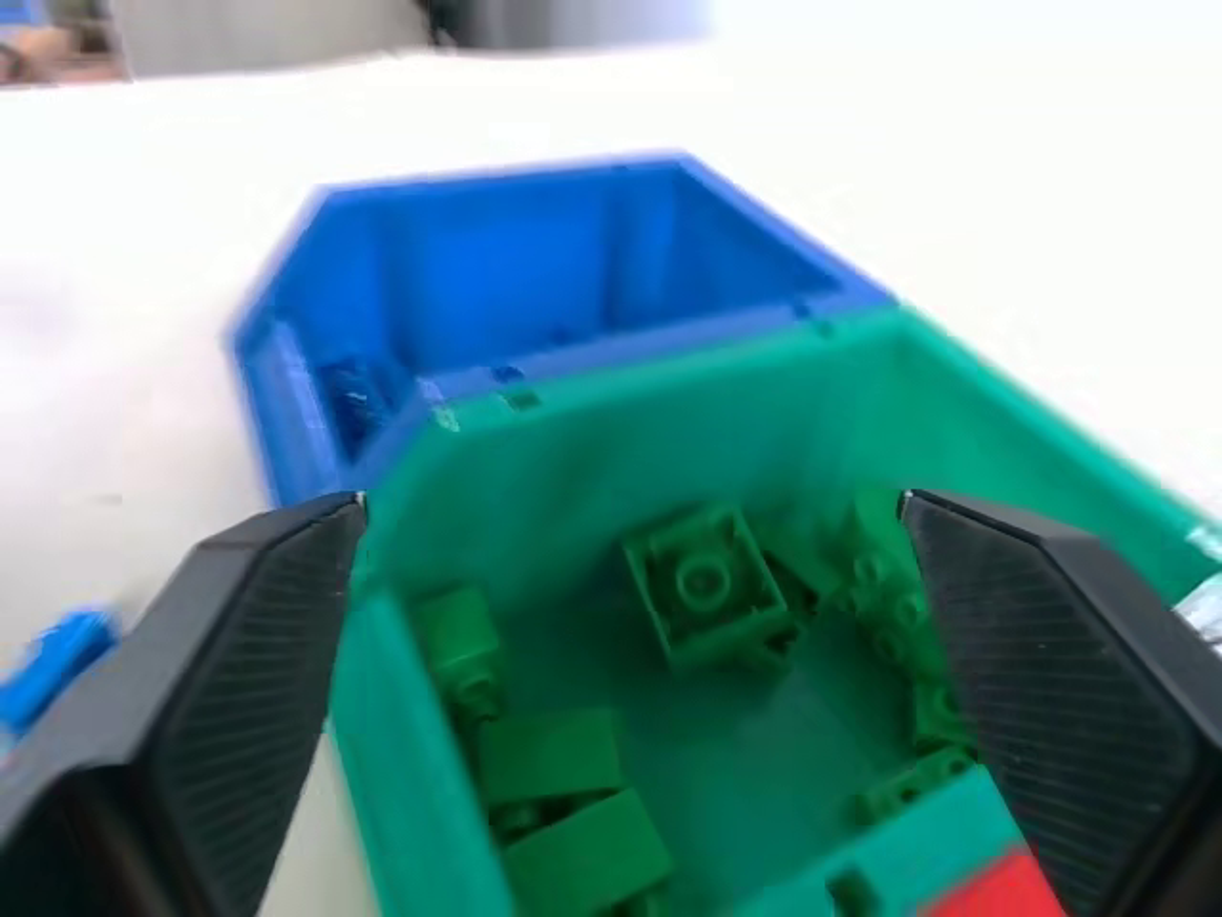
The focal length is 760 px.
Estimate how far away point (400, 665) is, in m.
0.149
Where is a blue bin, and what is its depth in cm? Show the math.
Position in the image: (422, 295)
Opposite edges: (242, 375), (749, 199)
Size in the image = √((749 - 242)² + (375 - 199)²) = 537 px
Physical size ≈ 17.9 cm
Depth = focal length × physical size / size in the image = 760 × 17.9 / 537 = 25.3 cm
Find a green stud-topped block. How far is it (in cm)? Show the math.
Position in the image: (711, 593)
Opposite edges: (679, 518), (736, 653)
Size in the image = √((736 - 679)² + (653 - 518)²) = 147 px
Physical size ≈ 3.9 cm
Depth = focal length × physical size / size in the image = 760 × 3.9 / 147 = 20.2 cm
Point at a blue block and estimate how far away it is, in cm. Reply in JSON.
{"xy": [83, 639], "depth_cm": 18.4}
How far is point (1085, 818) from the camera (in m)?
0.067
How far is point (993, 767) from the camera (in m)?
0.080
